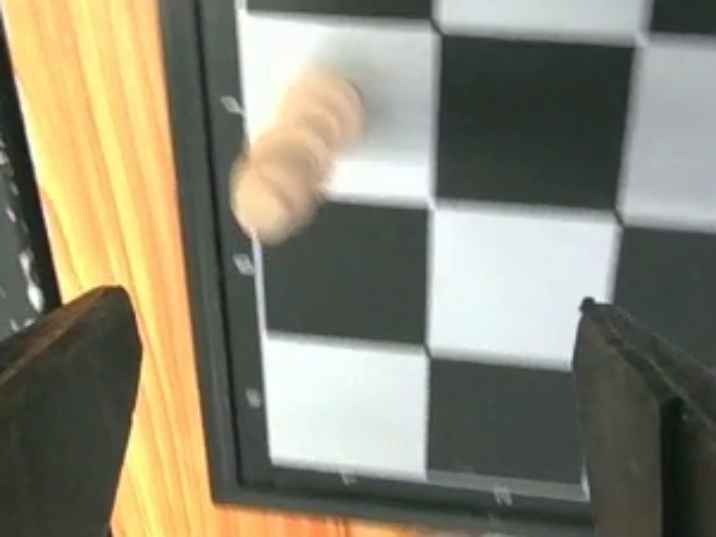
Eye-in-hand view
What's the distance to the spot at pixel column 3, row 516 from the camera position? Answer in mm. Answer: 101 mm.
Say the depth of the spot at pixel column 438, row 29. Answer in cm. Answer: 17.7 cm.
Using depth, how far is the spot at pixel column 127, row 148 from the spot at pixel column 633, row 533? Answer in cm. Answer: 15.1 cm.
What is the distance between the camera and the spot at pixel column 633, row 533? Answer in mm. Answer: 111 mm.
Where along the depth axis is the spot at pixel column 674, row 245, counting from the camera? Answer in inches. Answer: 7.6 in.
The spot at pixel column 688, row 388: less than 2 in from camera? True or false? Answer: False.
